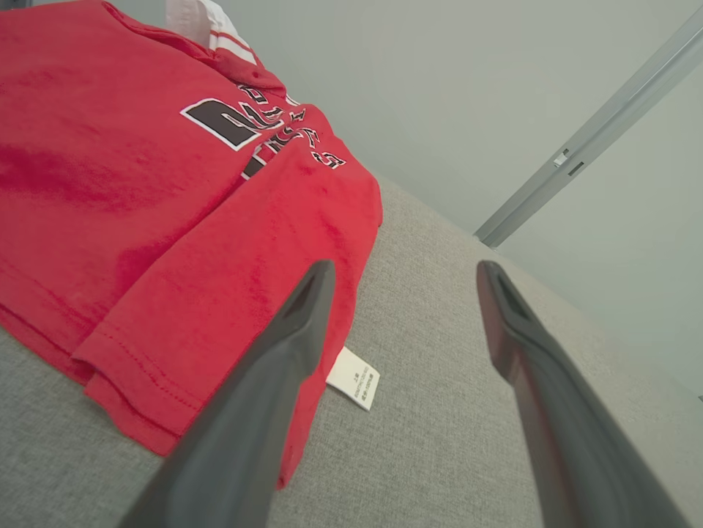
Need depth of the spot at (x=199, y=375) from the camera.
17.8 cm
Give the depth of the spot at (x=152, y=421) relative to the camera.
15.8 cm
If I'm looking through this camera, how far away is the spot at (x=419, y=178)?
73.4 cm
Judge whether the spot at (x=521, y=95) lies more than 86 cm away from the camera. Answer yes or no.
No
